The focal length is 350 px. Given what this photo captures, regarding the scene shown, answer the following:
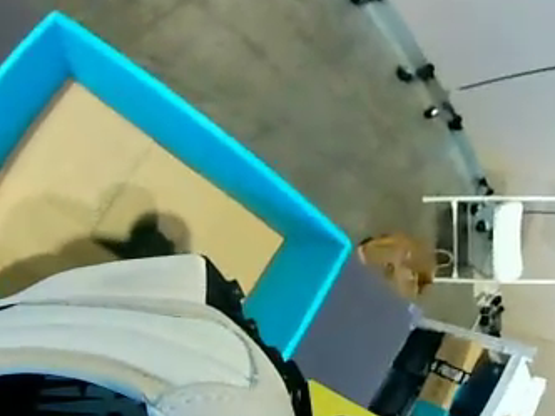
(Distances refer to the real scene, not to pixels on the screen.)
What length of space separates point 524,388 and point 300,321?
1.303 meters

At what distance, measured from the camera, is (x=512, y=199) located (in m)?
1.469

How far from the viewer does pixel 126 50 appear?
3.617 feet

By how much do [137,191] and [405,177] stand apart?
4.901 ft

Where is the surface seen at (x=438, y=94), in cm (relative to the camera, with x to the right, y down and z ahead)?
(88.3, -65.6, 174.8)

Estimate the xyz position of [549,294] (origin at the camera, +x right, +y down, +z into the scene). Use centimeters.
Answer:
(166.3, 47.0, 163.5)

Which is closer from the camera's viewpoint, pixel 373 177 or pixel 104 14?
pixel 104 14

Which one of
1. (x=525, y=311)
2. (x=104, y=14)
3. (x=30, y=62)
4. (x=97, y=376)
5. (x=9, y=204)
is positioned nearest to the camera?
(x=97, y=376)

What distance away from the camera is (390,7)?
1.575m

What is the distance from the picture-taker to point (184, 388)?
6.9 centimetres

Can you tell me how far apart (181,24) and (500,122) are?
1580 mm

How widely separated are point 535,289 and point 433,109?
1276mm

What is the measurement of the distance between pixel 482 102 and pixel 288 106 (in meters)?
1.044

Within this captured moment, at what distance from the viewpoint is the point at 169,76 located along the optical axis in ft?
3.834

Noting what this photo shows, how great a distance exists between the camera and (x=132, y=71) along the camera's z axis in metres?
0.264

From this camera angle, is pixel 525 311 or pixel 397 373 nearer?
pixel 397 373

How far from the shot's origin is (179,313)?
0.303ft

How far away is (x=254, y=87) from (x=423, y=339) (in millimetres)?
1248

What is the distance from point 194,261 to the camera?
0.129 meters

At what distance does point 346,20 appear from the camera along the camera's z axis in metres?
1.534

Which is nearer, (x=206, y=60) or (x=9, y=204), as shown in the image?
(x=9, y=204)

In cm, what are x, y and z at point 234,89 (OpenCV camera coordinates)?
(-16.0, -45.1, 127.3)

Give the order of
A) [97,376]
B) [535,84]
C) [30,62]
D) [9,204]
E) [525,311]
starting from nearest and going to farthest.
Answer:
[97,376], [30,62], [9,204], [535,84], [525,311]
